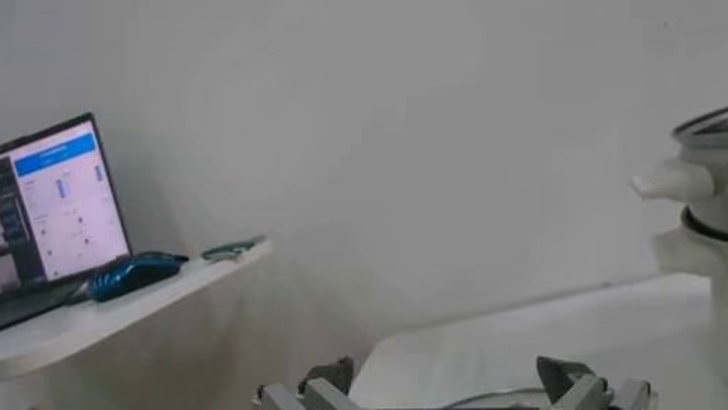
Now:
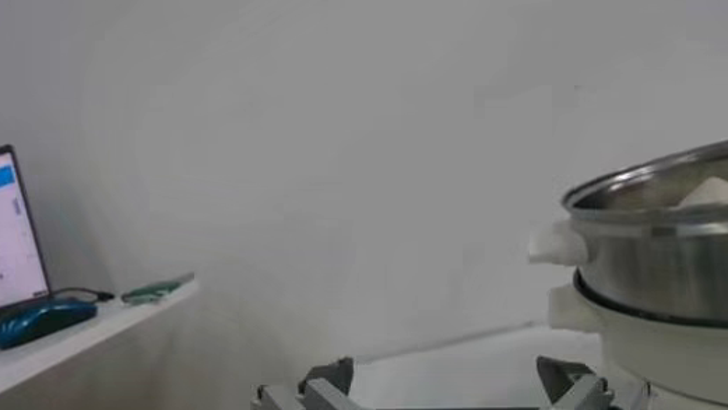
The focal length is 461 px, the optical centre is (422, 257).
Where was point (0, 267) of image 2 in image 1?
[86, 233]
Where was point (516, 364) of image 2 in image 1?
[599, 323]
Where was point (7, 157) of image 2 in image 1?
[88, 125]
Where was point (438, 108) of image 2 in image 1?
[511, 55]
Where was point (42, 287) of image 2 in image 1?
[124, 251]
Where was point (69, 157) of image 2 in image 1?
[142, 124]
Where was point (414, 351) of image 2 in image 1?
[484, 313]
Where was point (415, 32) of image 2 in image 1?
out of view
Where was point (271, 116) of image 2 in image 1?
[337, 73]
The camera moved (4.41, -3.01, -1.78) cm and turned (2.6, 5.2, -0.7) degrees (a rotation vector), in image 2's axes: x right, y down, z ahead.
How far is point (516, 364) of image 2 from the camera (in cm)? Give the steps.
Same point in image 1: (599, 323)
Lens distortion: small
Without the rotation = (599, 323) rotated by (-2.6, -5.2, 0.7) degrees = (553, 344)
Shift in x = 553 − 516 = 37 px
Pixels from centre = 553 − 422 = 131 px
Depth = (focal length × move right − pixels from centre × move ahead) ÷ shift = (461 × 4.41 − 131 × (-1.78)) ÷ 37 = (2033.01 − (-233.18)) ÷ 37 = 2266.19 ÷ 37 = 61.2 cm
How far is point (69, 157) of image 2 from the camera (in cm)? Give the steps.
Same point in image 1: (142, 124)
Lens distortion: small
Without the rotation = (142, 124) rotated by (-2.6, -5.2, 0.7) degrees = (87, 135)
Shift in y = 135 − 157 = -22 px
Pixels from centre = 135 − 257 = -122 px
Depth = (focal length × move down − pixels from centre × move ahead) ÷ shift = (461 × (-3.01) − (-122) × (-1.78)) ÷ (-22) = (-1387.61 − 217.16) ÷ (-22) = -1604.77 ÷ (-22) = 72.9 cm
